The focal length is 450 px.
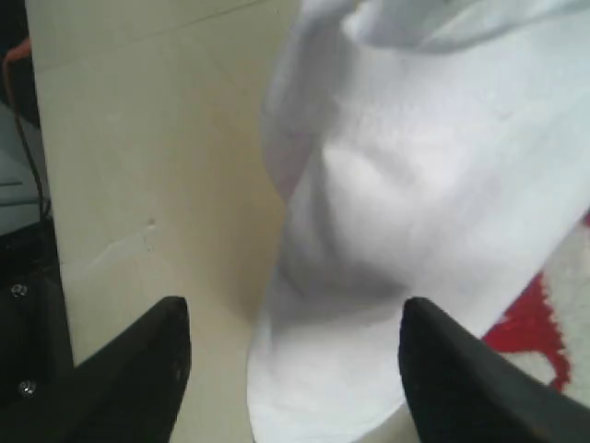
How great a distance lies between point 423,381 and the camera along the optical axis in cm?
10.2

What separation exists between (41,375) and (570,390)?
30.2 centimetres

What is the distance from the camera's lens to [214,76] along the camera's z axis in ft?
1.448

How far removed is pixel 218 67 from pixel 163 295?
237 mm

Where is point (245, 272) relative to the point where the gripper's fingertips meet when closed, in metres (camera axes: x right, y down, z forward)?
(-0.033, 0.016, 0.197)

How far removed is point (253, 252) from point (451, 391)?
0.246 m

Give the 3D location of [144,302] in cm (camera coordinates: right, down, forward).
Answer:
(-10.3, 6.7, 31.5)

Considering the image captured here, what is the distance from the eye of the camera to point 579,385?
0.242 metres

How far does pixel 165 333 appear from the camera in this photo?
9.8cm

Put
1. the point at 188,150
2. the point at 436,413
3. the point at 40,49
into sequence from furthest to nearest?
the point at 40,49
the point at 188,150
the point at 436,413

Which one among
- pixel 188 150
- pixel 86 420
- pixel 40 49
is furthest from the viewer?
pixel 40 49

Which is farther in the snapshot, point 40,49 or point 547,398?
point 40,49

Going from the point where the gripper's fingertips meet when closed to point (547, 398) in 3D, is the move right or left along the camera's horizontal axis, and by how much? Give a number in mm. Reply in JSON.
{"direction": "right", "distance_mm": 41}

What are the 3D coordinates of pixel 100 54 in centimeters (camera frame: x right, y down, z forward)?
(-20.5, -15.8, 48.5)

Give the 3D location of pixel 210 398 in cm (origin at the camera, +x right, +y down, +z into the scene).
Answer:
(-5.0, 11.6, 27.5)

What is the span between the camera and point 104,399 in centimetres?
7.1

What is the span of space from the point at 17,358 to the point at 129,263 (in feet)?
0.290

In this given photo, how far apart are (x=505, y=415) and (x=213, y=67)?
0.429 m

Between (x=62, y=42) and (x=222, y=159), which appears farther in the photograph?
(x=62, y=42)

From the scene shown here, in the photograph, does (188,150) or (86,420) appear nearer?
(86,420)

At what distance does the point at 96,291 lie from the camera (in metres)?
0.324

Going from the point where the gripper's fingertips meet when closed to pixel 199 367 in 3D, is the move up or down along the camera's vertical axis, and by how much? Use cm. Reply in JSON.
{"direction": "down", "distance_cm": 7.0}

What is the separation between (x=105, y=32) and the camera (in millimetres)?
505

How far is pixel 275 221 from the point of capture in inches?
13.32

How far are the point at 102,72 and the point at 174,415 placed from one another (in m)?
0.438

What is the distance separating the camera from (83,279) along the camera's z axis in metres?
0.331

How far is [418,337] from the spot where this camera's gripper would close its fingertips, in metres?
0.033
